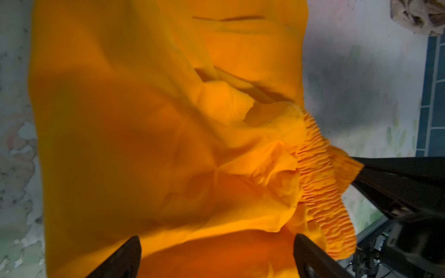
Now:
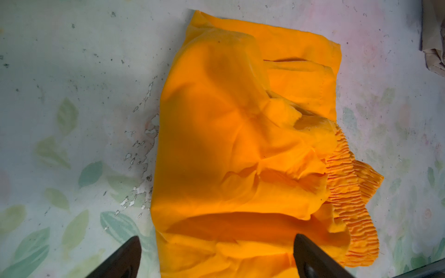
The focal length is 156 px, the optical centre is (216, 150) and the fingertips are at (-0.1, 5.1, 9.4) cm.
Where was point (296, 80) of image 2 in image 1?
[252, 48]
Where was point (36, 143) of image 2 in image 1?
out of view
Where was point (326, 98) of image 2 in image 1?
[292, 70]
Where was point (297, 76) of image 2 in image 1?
[253, 41]
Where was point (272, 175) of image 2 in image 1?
[233, 184]
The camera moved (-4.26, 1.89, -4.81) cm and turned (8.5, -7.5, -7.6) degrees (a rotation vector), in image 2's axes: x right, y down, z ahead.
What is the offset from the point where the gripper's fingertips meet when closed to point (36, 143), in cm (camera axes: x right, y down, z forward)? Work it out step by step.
In image 1: out of view, so can't triangulate
Estimated depth ≈ 13.5 cm
Right of the camera = (x - centre x) * depth / focal length = (36 - 216) * 13.5 / 156 = -15.6 cm
Down from the camera = (y - centre y) * depth / focal length = (143 - 150) * 13.5 / 156 = -0.6 cm
Offset = (right, down, depth) - fingertips = (-15.6, -0.6, 13.5) - (-0.1, 5.1, 9.4) = (-15.5, -5.7, 4.1) cm
Between the fingers? no
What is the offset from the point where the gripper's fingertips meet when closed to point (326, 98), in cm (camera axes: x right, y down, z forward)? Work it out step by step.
In image 1: (292, 70)
Lens distortion: small
Corrected for the turn = (292, 70) rotated by (-8.5, 7.5, 7.6) degrees = (322, 104)
Shift in y = 104 - 98 = 6 px, too small to triangulate
Estimated depth ≈ 21.3 cm
Right of the camera ≈ 15.1 cm
Down from the camera ≈ -6.7 cm
Offset = (right, down, depth) - fingertips = (15.1, -6.7, 21.3) - (-0.1, 5.1, 9.4) = (15.2, -11.8, 11.9) cm
Between the fingers? no
